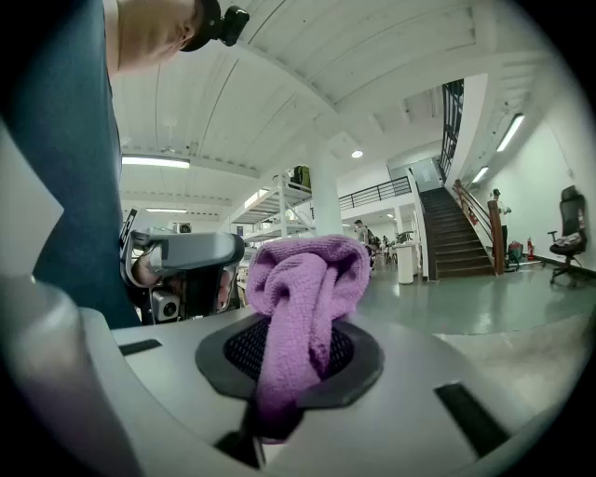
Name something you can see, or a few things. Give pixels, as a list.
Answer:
- cloth [302, 298]

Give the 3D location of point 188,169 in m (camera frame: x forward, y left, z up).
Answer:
(2.319, 2.232, 1.381)

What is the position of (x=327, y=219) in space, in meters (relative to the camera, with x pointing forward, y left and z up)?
(1.545, -0.339, 0.187)

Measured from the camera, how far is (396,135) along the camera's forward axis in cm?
510.9

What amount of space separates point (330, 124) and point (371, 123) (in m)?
5.540

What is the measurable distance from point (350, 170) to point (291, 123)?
269.50 inches

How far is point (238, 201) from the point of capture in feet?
13.012

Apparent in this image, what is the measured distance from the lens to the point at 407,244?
89.29 inches

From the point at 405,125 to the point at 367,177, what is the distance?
3290mm

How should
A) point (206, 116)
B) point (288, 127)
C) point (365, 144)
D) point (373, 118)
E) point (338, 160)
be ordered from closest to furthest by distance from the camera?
point (206, 116) → point (288, 127) → point (373, 118) → point (365, 144) → point (338, 160)

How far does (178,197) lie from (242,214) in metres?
2.804

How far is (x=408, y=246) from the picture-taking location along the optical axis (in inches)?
89.26

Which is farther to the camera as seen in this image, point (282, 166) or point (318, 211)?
point (282, 166)

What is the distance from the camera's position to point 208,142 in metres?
1.754

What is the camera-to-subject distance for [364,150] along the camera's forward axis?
252.06 inches

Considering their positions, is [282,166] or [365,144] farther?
[365,144]

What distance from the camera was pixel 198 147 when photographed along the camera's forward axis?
1815 millimetres

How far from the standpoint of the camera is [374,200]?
21.752ft
